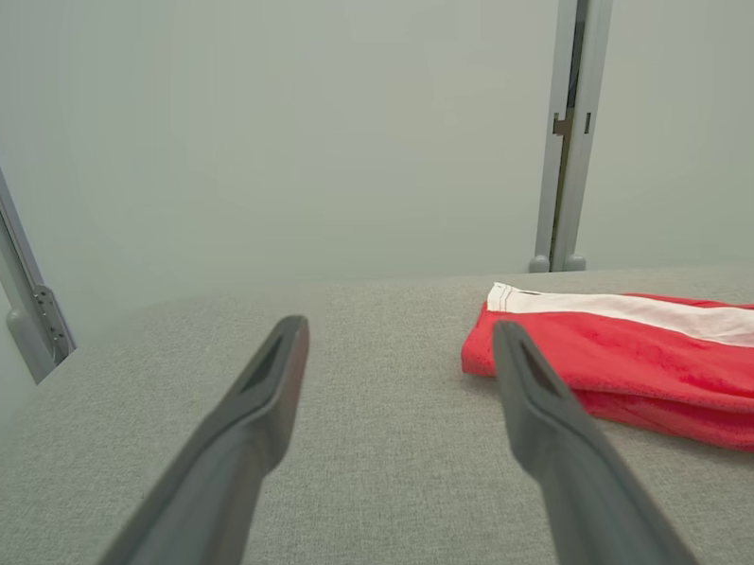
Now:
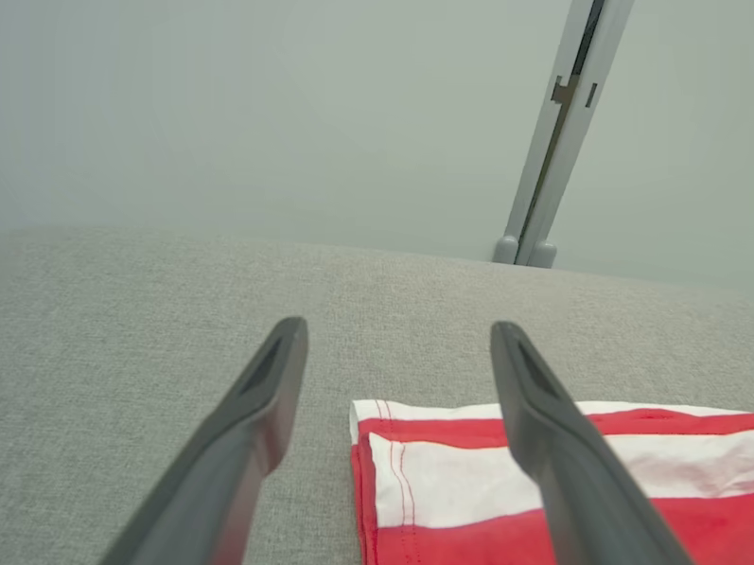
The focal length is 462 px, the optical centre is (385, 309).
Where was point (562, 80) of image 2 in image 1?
[559, 116]
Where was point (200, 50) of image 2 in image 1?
[258, 149]
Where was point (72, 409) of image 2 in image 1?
hidden
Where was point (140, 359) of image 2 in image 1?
hidden
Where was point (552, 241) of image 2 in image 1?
[579, 254]
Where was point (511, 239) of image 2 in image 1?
[542, 258]
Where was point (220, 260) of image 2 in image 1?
[311, 301]
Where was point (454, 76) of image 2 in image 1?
[466, 130]
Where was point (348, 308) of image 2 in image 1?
[414, 318]
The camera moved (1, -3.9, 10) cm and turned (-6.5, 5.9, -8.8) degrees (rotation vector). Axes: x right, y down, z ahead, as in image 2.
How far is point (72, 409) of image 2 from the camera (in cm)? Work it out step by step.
In image 1: hidden, so can't triangulate
Depth ≈ 22.6 cm
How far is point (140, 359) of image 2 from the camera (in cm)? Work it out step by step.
In image 1: hidden, so can't triangulate
Depth ≈ 26.0 cm
